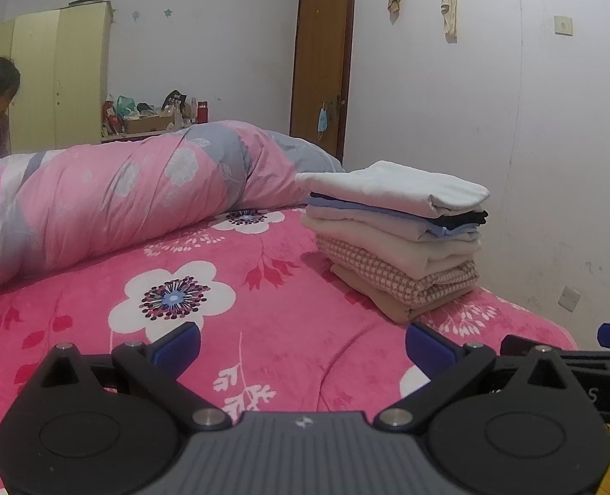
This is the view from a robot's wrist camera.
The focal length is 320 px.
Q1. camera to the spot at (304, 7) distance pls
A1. 89.0 in

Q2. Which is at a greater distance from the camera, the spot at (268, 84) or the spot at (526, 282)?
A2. The spot at (268, 84)

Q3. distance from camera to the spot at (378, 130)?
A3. 74.1 in

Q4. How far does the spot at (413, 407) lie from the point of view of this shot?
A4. 2.5 in

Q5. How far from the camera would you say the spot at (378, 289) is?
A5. 22.5 in

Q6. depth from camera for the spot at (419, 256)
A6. 18.0 in

